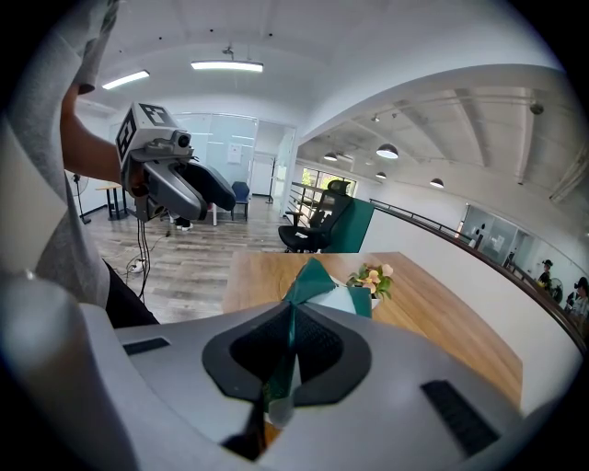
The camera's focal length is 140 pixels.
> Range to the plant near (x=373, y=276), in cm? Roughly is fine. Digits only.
31
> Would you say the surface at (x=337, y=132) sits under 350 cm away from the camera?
No
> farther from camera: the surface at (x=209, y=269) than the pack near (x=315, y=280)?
Yes
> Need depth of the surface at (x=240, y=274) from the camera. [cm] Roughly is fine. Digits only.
41
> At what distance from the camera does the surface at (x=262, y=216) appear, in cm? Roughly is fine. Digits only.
357
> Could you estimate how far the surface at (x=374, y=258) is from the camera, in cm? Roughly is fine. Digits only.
68
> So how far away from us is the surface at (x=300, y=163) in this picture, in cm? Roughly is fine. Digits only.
503
